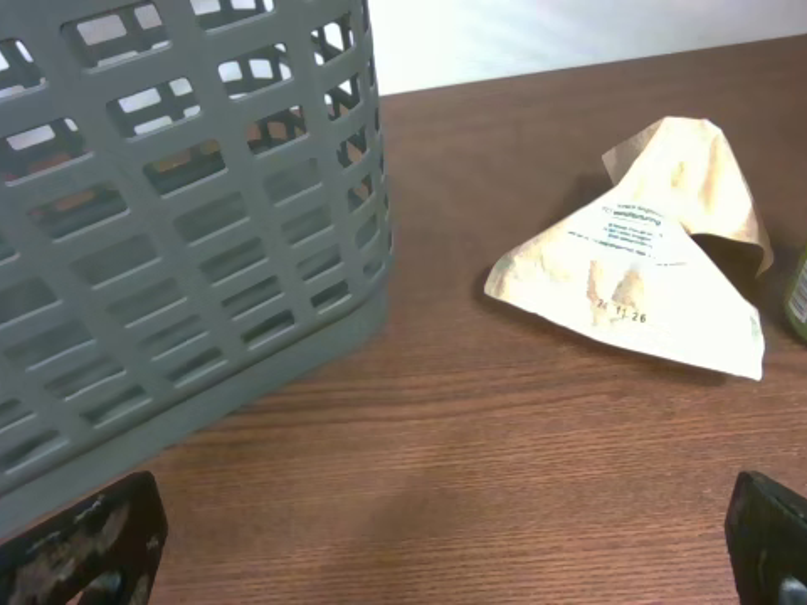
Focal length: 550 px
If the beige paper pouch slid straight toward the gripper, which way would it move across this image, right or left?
left
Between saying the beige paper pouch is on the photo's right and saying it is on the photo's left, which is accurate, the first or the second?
the first
